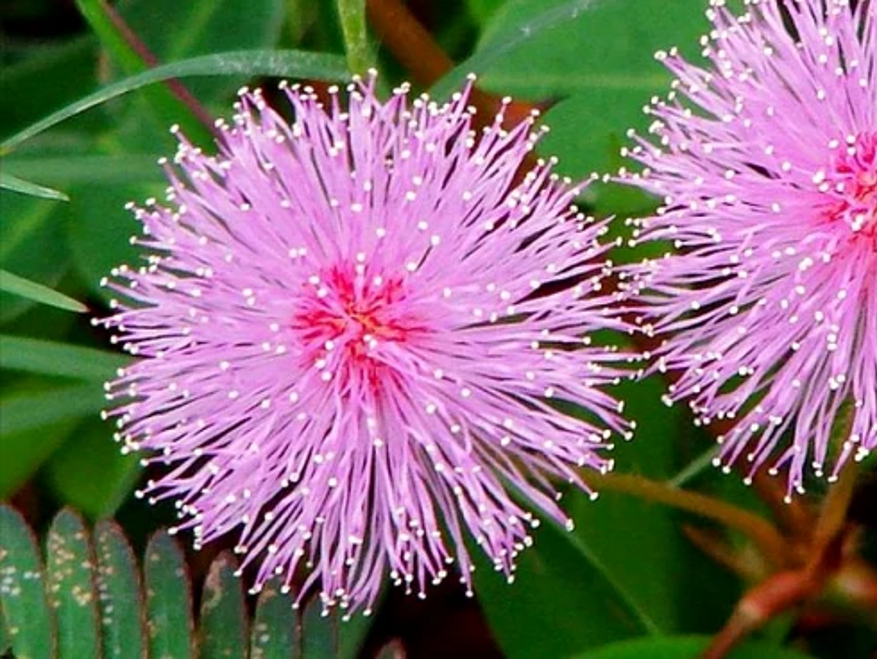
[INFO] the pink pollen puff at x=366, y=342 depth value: 91 mm
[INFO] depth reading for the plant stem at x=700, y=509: 98 mm
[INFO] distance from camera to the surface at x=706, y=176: 90 mm
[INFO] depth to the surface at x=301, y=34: 116 mm
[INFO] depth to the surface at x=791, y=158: 91 mm
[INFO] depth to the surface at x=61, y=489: 114 mm
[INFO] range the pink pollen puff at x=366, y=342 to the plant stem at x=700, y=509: 16 mm
